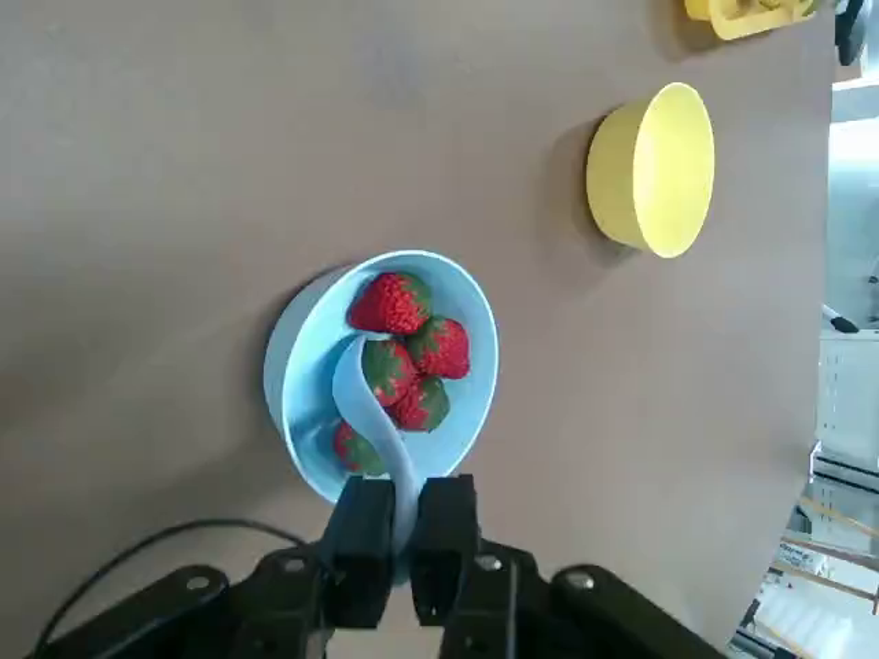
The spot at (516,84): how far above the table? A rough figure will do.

It's 0 millimeters up.

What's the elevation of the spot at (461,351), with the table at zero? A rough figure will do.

It's 45 millimeters up.

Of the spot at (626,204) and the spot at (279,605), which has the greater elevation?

The spot at (279,605) is higher.

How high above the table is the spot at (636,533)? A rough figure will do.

Its height is 0 millimeters.

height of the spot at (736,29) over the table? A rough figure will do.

Its height is 31 millimeters.

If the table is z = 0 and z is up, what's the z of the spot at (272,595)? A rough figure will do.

Its height is 151 millimeters.

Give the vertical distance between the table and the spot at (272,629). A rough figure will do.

Its height is 160 millimeters.

